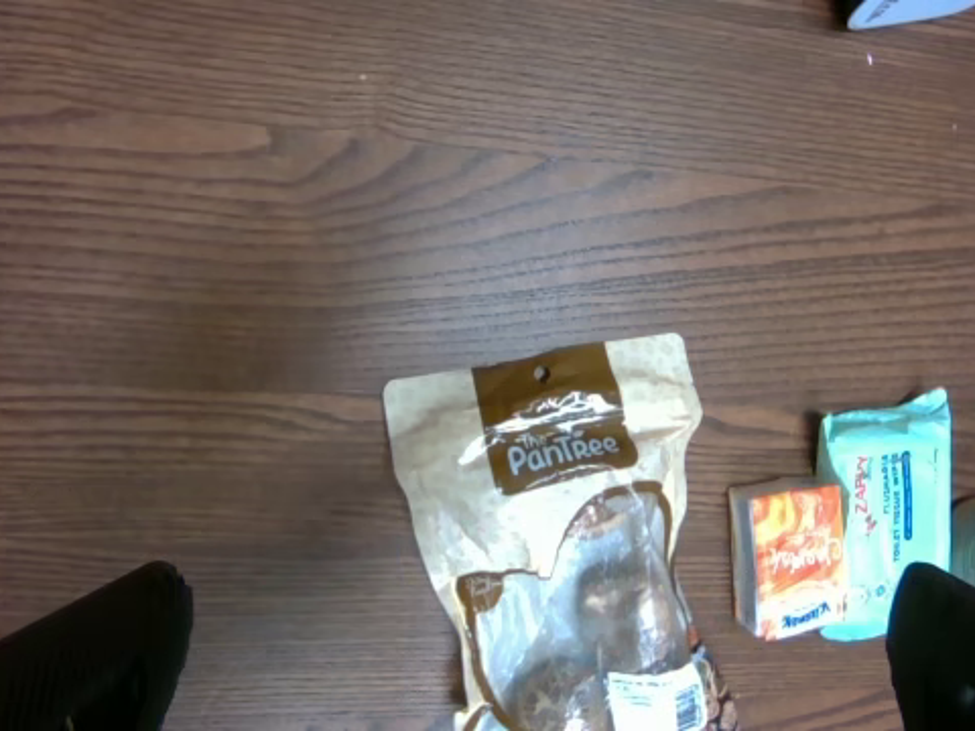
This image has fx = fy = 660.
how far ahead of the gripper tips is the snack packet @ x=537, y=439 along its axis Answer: 192 millimetres
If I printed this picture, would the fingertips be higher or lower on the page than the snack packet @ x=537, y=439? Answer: lower
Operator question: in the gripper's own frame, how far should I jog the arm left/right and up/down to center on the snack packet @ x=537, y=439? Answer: right: 5 millimetres and down: 95 millimetres
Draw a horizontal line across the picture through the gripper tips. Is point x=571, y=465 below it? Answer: no
